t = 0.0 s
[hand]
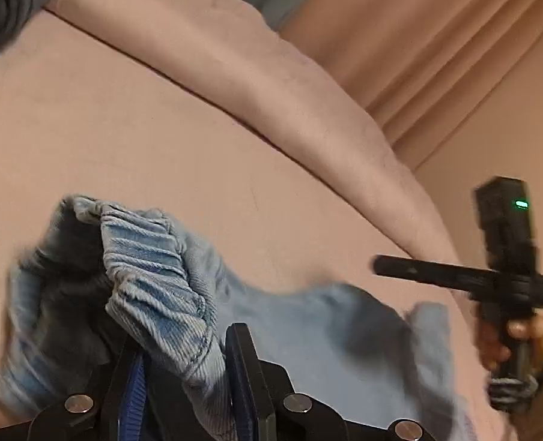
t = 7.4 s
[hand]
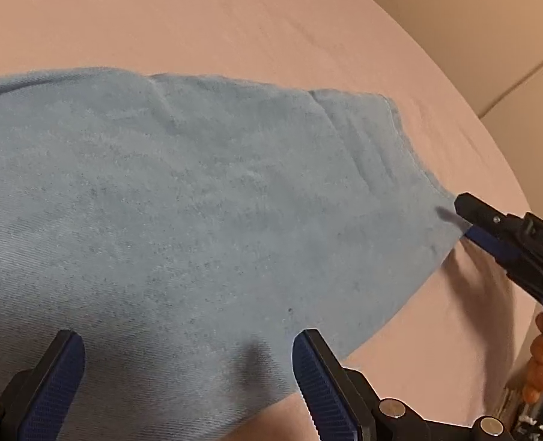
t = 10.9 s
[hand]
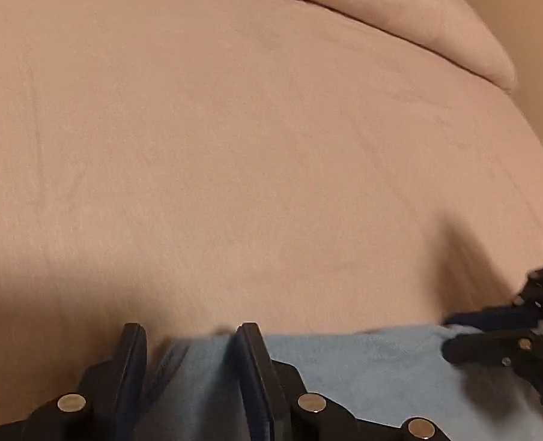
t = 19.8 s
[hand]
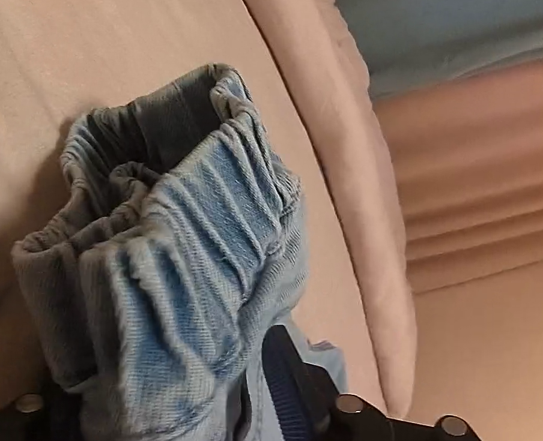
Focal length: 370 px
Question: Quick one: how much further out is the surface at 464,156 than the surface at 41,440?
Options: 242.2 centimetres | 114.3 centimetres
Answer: 114.3 centimetres

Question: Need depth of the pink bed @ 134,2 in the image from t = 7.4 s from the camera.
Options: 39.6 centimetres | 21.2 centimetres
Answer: 21.2 centimetres

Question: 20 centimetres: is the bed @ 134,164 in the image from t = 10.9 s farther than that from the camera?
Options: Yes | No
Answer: No

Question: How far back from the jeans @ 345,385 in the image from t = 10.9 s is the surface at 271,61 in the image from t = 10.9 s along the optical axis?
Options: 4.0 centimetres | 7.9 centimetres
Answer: 7.9 centimetres

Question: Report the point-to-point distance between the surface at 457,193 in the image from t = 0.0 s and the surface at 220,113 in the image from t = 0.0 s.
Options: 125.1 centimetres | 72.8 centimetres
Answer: 125.1 centimetres

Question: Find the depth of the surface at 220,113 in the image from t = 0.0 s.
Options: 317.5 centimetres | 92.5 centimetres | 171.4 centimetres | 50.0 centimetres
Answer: 50.0 centimetres

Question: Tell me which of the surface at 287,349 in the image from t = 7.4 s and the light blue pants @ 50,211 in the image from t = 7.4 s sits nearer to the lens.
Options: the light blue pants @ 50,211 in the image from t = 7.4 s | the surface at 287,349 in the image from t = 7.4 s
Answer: the light blue pants @ 50,211 in the image from t = 7.4 s

